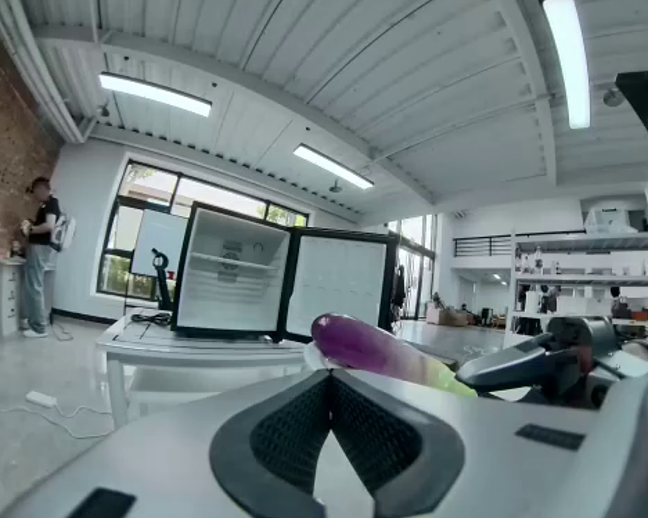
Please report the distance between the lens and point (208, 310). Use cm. Maybe 87 cm.
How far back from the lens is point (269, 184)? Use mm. Depth: 3691 mm.
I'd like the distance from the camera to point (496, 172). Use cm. Depth: 242 cm.
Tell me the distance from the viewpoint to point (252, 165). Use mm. About 3413 mm from the camera.
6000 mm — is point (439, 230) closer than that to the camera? yes
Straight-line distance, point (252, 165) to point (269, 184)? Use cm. ~46 cm
